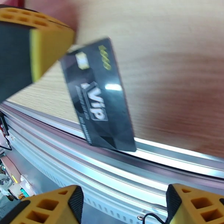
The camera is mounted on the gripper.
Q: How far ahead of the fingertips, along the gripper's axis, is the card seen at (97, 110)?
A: 5.0 cm in the pointing direction.
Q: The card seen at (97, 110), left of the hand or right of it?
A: From what I can see, left.
